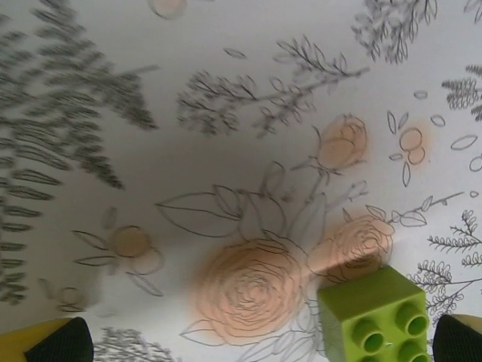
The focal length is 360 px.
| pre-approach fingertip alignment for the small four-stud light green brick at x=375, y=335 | 1.5 inches right and 0.6 inches down |
